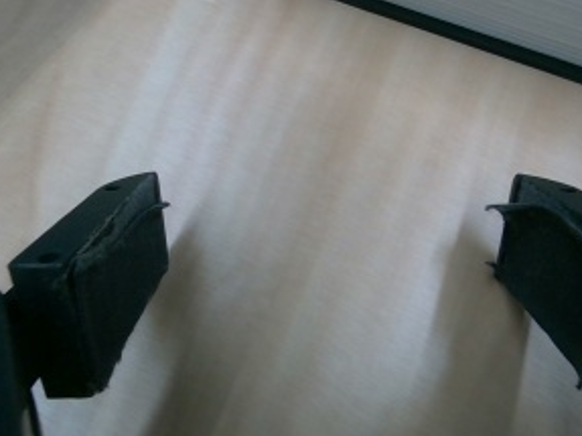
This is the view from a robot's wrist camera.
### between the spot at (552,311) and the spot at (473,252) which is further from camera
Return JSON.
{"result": "spot at (473,252)"}

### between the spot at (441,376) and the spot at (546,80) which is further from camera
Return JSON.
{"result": "spot at (546,80)"}

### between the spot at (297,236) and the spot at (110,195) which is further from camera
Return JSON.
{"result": "spot at (297,236)"}

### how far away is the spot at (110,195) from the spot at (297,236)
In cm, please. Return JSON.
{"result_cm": 4.2}

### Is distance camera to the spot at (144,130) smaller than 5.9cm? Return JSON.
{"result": false}

